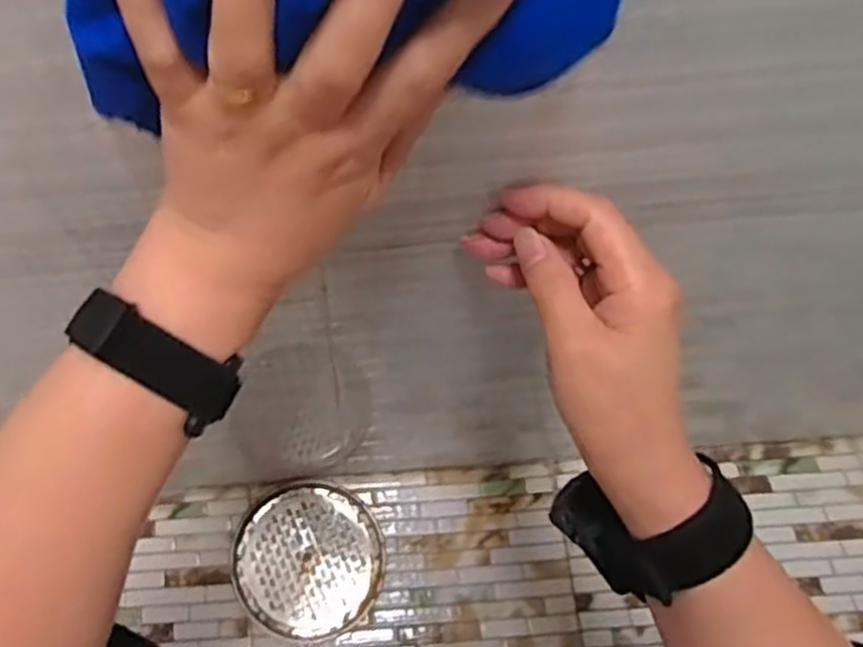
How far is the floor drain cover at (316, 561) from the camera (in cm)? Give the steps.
Endpoints: (310, 480), (309, 644)
True size ≈ 15.4 cm
Size in the image = √((310 - 309)² + (644 - 480)²) = 164 px
Focal length ≈ 800 px
Distance from the camera = focal length · true size / size in the image = 800 · 15.4 / 164 = 75.1 cm
